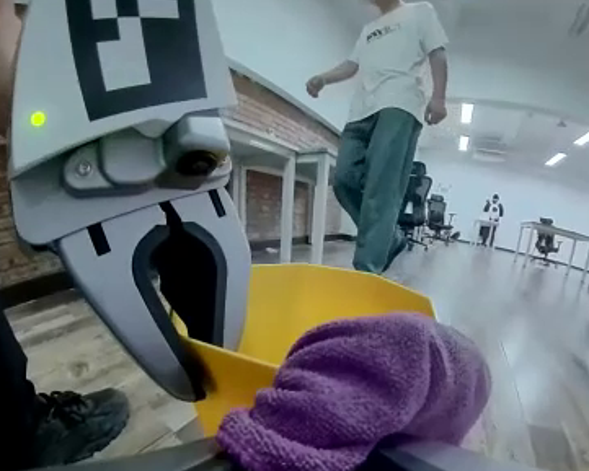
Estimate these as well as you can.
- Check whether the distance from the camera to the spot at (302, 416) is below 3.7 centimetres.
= No
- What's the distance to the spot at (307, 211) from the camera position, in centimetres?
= 281.8
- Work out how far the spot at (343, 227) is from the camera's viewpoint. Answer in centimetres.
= 364.1
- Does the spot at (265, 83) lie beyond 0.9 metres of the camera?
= Yes
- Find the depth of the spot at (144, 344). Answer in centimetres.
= 9.3
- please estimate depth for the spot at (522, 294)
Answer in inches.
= 52.5
